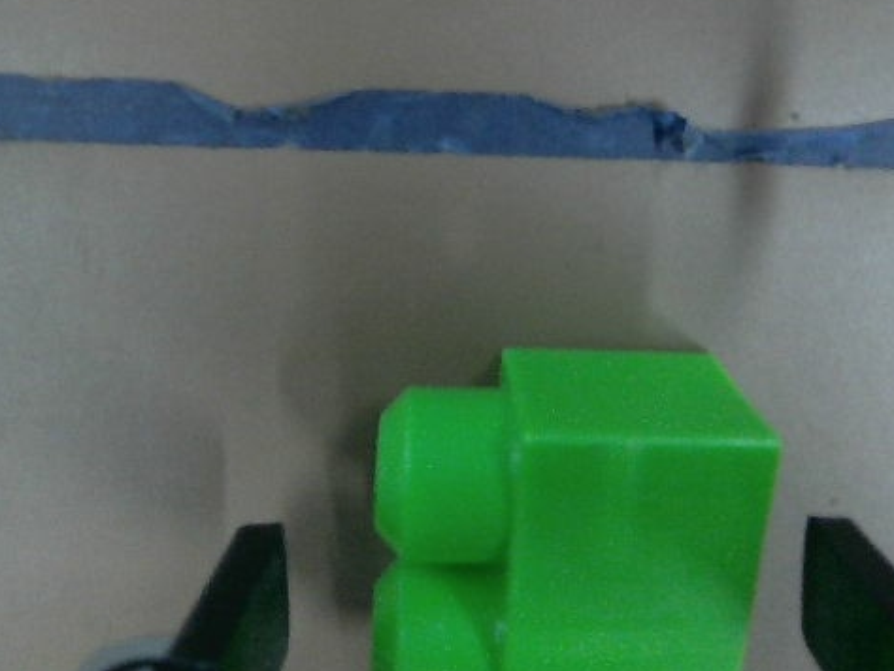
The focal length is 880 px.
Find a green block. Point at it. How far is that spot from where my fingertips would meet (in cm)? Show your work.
Where the fingertips would meet: at (539, 543), depth ≈ 16.0 cm
Green block: at (574, 511), depth ≈ 12.3 cm
Ahead = object depth - fingertip depth = 12.3 - 16.0 = -3.7 cm
Right of the fingertips ≈ 0.2 cm
Down from the fingertips ≈ -1.8 cm
Straight-line distance = √(ahead² + right² + down²) = √((-3.7)² + 0.2² + (-1.8)²) = 4.1 cm
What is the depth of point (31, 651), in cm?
16.1
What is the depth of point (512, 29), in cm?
13.7
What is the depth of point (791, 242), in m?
0.15
